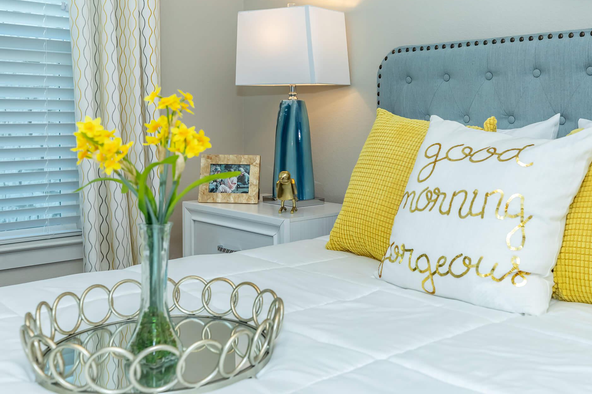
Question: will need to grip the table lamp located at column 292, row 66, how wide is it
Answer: Around 0.40 m, I'd say.

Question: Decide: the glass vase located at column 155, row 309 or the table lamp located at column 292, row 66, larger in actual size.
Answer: Looks like the table lamp.

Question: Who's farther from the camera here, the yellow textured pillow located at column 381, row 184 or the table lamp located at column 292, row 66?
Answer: the table lamp

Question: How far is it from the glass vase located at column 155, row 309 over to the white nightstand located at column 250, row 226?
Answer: Roughly 1.45 m in a straight line.

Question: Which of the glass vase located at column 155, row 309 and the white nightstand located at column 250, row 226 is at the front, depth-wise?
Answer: Going with the glass vase.

